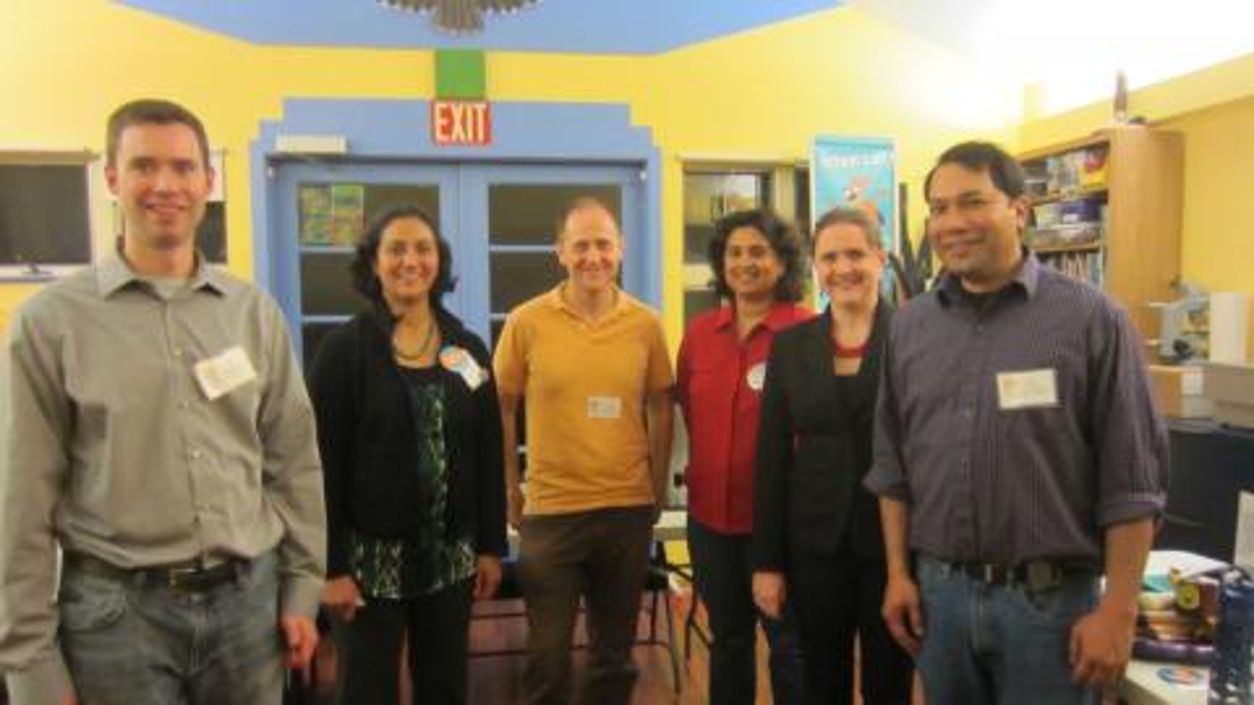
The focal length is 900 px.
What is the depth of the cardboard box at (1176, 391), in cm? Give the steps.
Edges: (1150, 367), (1209, 415)
Actual size ~ 29.8 cm
Size in pixels = sqrt((1209 - 1150)**2 + (415 - 367)**2) = 76 px
Depth = focal length * actual size / size in pixels = 900 * 29.8 / 76 = 352.9 cm
